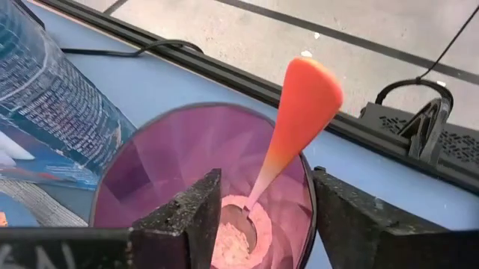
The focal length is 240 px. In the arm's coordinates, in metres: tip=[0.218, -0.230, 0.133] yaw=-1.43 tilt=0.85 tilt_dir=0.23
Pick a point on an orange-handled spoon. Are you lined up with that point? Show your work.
Orange-handled spoon: at (288, 134)
Going straight down, the gripper lands at: (263, 176)
Error right in the picture ~ 0.009 m
Error up in the picture ~ 0.008 m
Picture right, in the arm's axes = (cos(yaw), sin(yaw)) = (cos(-1.43), sin(-1.43)) = (0.140, -0.990)
Picture up, in the arm's axes = (-sin(yaw), cos(yaw)) = (0.990, 0.140)
Move = error right * picture right + error up * picture up = 0.009 * (0.140, -0.990) + 0.008 * (0.990, 0.140) = (0.009, -0.008) m
Target = tip + move = (0.218, -0.230) + (0.009, -0.008) = (0.227, -0.238) m
Distance to move = sqrt(0.009**2 + (-0.008)**2) = 0.012 m
Lined up (within 0.02 m)? 0.012 < 0.02, so yes
